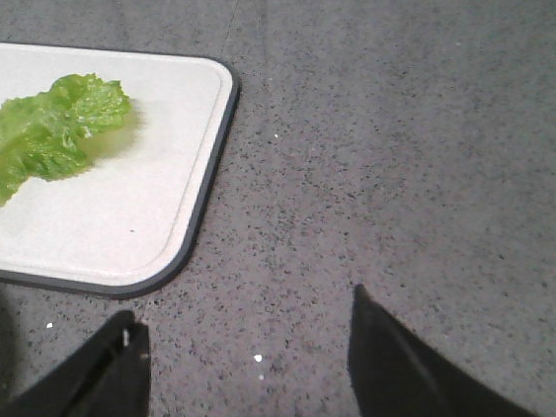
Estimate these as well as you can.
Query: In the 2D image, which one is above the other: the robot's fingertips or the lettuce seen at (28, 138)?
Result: In the 2D image, the lettuce seen at (28, 138) is above the robot's fingertips.
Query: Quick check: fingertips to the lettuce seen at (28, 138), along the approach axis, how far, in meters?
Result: Approximately 0.265 meters.
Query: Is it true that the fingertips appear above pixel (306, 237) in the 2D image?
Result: No.
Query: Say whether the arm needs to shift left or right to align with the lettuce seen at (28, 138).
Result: Left, as far as I can tell.
